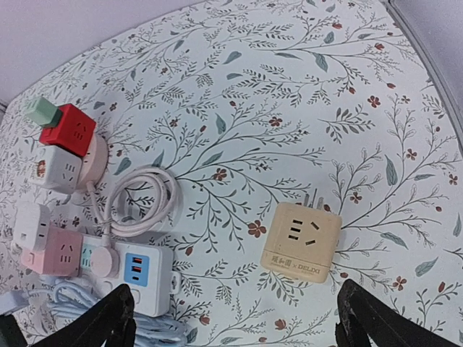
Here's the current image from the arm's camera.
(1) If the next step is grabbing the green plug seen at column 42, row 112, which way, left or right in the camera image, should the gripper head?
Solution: left
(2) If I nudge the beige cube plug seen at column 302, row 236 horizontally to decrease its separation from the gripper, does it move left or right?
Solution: left
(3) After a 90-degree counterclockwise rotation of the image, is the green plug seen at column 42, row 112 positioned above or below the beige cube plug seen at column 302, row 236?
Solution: below
